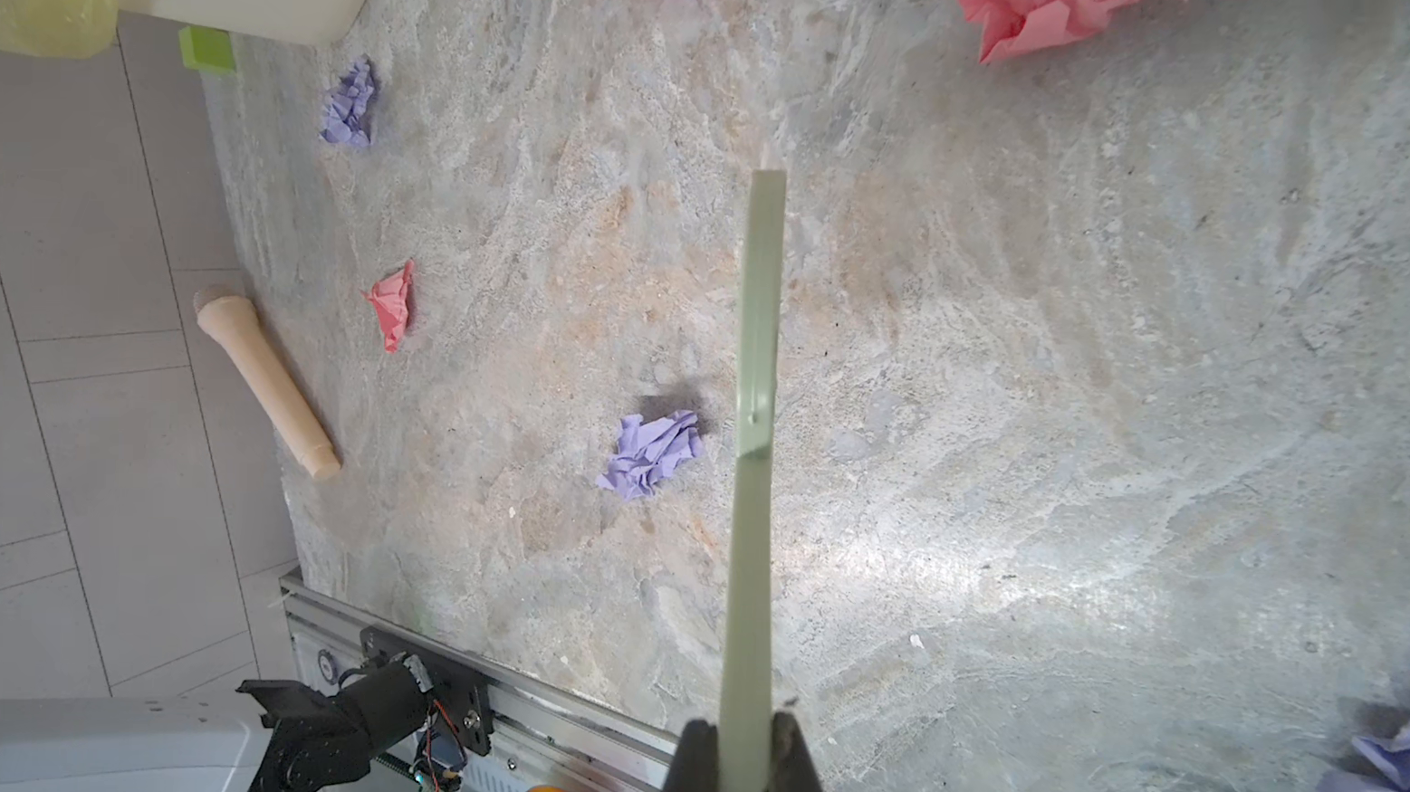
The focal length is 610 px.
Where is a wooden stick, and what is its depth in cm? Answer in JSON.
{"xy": [263, 376], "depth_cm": 61.6}
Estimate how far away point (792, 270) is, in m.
0.299
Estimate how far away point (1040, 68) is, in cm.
22.8
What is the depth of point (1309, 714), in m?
0.216
